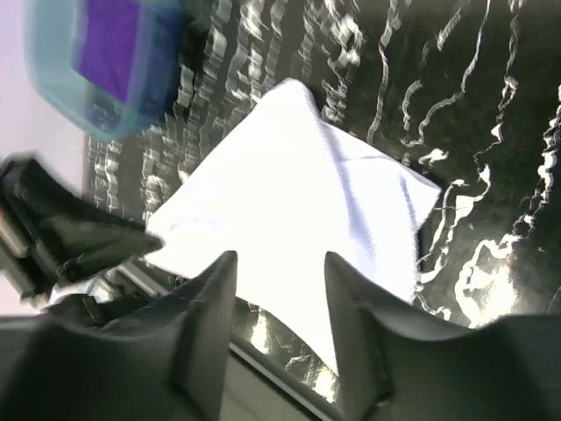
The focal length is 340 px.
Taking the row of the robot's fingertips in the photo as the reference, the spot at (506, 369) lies below it.
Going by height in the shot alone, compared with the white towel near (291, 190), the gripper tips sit lower.
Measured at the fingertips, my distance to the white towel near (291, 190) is 0.23 metres.
